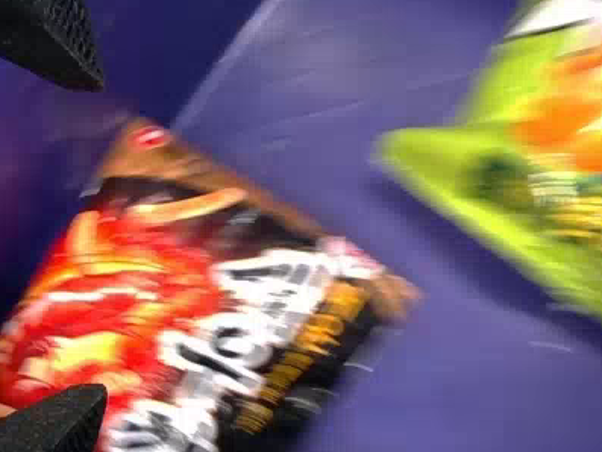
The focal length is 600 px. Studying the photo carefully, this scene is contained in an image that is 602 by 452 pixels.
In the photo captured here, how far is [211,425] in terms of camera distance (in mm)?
257

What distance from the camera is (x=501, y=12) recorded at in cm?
34.8

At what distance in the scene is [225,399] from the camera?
0.261m

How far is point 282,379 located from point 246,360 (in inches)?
0.75

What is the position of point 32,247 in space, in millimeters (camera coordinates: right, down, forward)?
(-124, 10, 285)

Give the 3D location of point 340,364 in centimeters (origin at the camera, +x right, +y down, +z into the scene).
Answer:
(1.9, 6.6, 28.3)

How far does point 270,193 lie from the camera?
327mm

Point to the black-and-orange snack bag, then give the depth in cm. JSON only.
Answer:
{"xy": [235, 346], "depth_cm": 26.9}

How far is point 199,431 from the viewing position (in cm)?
25.5

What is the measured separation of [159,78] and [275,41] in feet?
0.264

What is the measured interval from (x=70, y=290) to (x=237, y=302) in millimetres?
75

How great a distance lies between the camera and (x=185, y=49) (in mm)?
320

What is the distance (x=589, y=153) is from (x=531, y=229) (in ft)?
0.148

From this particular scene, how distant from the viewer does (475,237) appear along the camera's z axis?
1.032 feet

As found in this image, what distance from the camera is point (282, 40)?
1.173 feet
